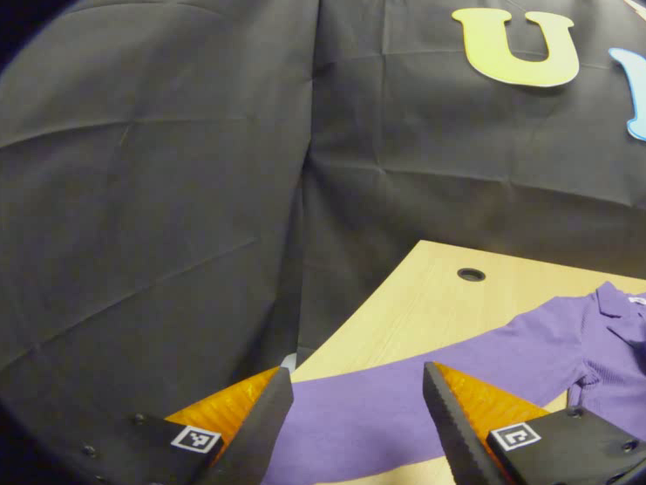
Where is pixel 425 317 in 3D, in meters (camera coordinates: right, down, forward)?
(0.107, 0.092, 0.271)

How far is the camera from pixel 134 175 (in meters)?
0.27

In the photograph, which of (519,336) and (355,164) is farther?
(355,164)

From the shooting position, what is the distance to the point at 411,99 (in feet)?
1.25

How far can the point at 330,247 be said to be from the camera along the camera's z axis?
57.6cm

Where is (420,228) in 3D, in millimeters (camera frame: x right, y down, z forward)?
(173, -29, 472)

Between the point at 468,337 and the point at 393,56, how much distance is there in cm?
47.8

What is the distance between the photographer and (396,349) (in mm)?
230

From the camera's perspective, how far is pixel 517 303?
0.27 meters

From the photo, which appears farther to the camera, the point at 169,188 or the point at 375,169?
the point at 375,169

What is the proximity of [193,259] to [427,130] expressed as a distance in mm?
421

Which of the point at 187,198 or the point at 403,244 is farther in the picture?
the point at 403,244

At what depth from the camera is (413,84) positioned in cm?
36.7

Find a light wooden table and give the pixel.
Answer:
[411,290]

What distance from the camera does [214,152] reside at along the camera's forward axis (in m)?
0.35

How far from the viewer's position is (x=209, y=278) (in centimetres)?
39.7

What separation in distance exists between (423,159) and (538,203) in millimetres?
214

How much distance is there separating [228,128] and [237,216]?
15.1 cm
